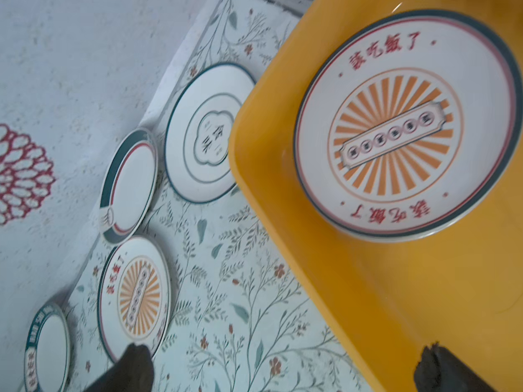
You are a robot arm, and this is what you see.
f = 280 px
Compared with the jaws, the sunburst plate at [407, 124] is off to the right.
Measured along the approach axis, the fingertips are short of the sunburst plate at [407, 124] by 16.6 cm.
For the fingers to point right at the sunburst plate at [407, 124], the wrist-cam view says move up.
